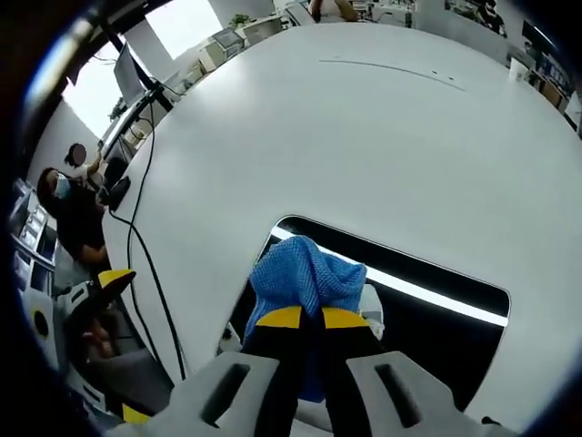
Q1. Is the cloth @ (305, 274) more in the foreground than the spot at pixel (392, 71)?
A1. yes

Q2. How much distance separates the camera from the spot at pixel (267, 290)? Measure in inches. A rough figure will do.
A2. Its depth is about 4 inches.

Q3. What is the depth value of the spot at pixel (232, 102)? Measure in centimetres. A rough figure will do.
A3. 29 centimetres.

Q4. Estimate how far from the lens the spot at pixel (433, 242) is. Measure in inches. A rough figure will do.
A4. Its depth is about 5 inches.

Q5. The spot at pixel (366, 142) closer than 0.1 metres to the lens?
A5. no

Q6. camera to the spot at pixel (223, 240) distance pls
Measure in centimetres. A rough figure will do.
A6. 18 centimetres or so.

